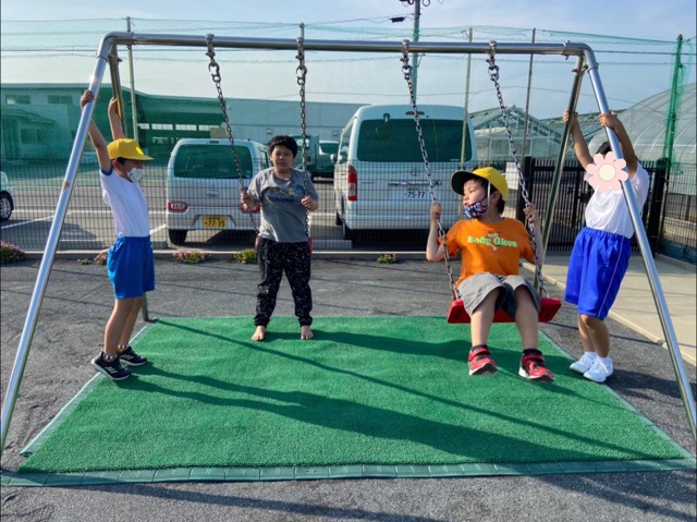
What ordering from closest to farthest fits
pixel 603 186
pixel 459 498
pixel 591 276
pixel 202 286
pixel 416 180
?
pixel 459 498
pixel 603 186
pixel 591 276
pixel 202 286
pixel 416 180

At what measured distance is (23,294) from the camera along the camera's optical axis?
5.67m

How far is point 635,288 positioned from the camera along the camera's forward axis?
6.15 m

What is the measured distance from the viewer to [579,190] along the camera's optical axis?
791cm

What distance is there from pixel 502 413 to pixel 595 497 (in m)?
0.78

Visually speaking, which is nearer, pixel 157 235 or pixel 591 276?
pixel 591 276

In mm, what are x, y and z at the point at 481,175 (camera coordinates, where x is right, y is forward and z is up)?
(820, 3172, 522)

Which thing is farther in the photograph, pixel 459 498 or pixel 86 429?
pixel 86 429

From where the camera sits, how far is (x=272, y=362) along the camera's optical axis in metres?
3.94

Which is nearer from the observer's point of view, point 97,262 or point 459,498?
point 459,498

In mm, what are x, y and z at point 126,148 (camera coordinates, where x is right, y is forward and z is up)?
(-1436, 3346, 727)

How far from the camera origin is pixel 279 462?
269 cm

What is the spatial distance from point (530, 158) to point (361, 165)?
97.0 inches

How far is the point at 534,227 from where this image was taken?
126 inches

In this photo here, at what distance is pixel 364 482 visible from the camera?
2.55 meters

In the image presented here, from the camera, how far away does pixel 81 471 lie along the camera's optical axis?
2.61 m

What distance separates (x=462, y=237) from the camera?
330 cm

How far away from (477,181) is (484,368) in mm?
1171

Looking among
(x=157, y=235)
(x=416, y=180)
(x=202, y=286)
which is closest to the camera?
(x=202, y=286)

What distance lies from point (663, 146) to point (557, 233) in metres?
2.24

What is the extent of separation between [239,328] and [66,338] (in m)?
1.44

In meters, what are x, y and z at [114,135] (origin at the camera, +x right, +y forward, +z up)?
(-1.66, 3.67, 0.89)

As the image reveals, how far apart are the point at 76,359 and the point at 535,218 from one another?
350cm
